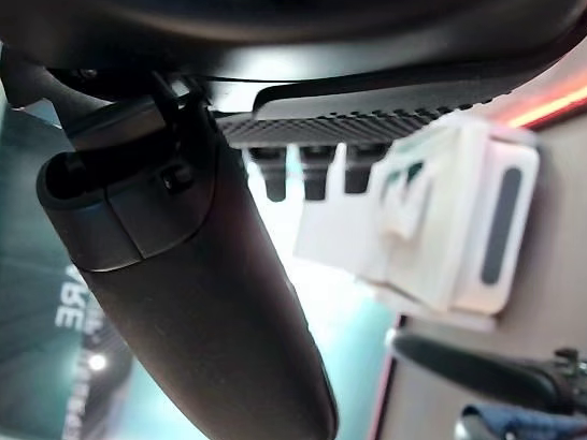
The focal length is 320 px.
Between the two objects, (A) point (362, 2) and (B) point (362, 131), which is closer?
(A) point (362, 2)

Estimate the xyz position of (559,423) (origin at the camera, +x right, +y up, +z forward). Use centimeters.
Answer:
(16.4, -12.6, 19.8)

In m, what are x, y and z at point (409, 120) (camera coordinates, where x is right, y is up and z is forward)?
(0.025, 0.022, 0.075)

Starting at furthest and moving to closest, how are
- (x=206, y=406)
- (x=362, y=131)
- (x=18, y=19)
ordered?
(x=362, y=131)
(x=206, y=406)
(x=18, y=19)

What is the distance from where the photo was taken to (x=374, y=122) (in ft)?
0.248

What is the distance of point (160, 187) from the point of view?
0.163 ft

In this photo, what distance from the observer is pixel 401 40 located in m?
0.047

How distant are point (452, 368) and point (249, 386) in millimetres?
400

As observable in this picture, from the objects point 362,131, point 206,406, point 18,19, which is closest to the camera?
point 18,19

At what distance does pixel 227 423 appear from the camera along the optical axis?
0.062 meters

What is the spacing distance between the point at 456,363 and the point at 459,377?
1.7cm

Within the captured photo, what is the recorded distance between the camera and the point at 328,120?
0.244 feet

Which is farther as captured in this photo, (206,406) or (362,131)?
(362,131)

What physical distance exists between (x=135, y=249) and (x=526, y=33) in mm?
66

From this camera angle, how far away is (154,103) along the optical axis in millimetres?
53

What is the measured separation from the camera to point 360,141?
0.307 ft

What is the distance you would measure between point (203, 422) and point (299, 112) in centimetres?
6.6

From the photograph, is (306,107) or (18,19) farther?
(306,107)

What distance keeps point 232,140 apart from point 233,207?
0.142 ft

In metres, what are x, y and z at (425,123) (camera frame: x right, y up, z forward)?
(0.030, 0.022, 0.079)

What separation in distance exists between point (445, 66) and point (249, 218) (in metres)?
0.039

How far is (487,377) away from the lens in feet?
1.089

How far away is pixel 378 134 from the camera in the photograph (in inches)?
3.41
